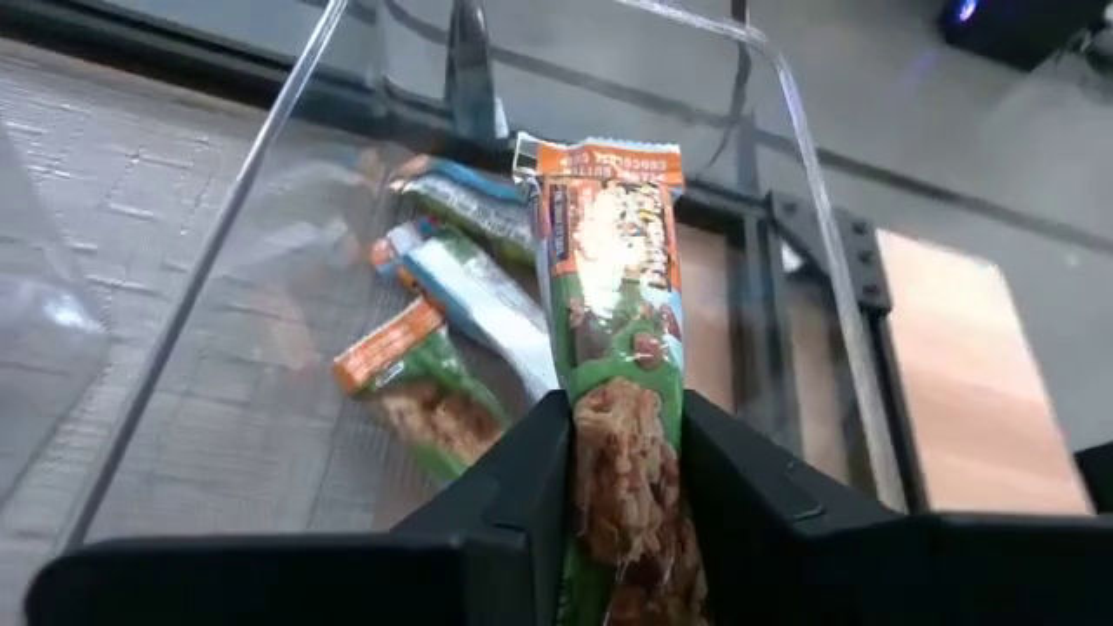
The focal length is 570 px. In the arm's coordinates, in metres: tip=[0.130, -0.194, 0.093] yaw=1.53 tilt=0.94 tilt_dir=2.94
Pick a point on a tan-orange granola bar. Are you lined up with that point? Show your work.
Tan-orange granola bar: pixel (613, 298)
Going straight down, the gripper lands at: (622, 409)
Error right in the image ≈ -0.007 m
Error up in the image ≈ 0.011 m
Image right, in the arm's axes = (cos(yaw), sin(yaw)) = (cos(1.53), sin(1.53)) = (0.041, 0.999)
Image up, in the arm's axes = (-sin(yaw), cos(yaw)) = (-0.999, 0.041)
Move = error right × image right + error up × image up = -0.007 × (0.041, 0.999) + 0.011 × (-0.999, 0.041) = (-0.011, -0.007) m
Goal = tip + move = (0.130, -0.194) + (-0.011, -0.007) = (0.119, -0.201) m
Distance to move = √((-0.011)² + (-0.007)²) = 0.013 m
Lined up (within 0.02 m)? 0.013 < 0.02, so yes
